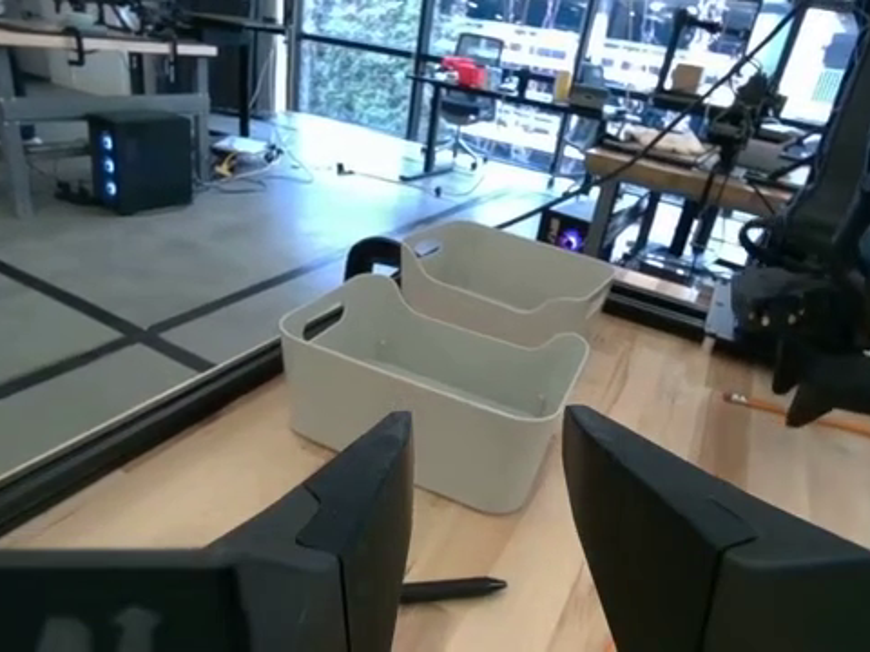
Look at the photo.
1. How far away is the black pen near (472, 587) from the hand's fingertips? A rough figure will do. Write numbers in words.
two hundred thirty-six millimetres
